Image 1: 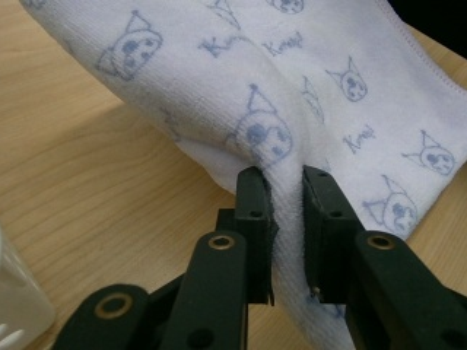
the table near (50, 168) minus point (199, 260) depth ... 12.4 cm.
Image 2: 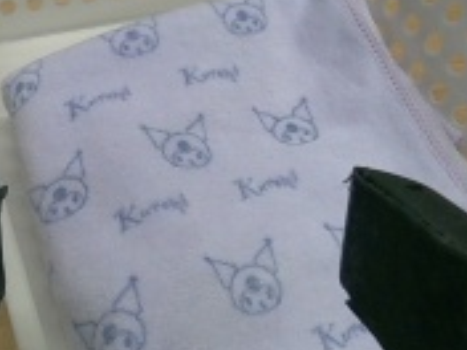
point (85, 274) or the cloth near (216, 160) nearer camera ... Point (85, 274).
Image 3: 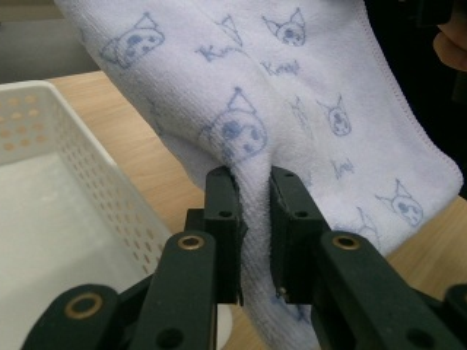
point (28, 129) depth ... 31.1 cm.
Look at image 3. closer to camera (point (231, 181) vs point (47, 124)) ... Point (231, 181).
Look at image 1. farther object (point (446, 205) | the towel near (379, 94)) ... Point (446, 205).
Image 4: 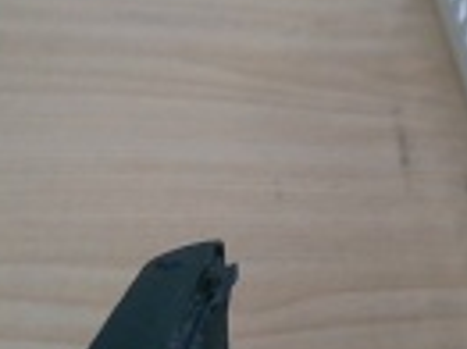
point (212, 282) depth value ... 9.2 cm.
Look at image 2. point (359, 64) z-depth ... 27.6 cm.
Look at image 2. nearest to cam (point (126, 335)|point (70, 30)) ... Point (126, 335).
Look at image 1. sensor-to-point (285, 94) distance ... 11.0 cm.
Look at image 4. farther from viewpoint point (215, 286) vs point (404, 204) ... Point (404, 204).
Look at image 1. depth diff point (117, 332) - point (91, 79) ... -18.2 cm.
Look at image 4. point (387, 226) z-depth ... 23.7 cm.
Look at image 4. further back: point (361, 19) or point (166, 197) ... Point (361, 19).
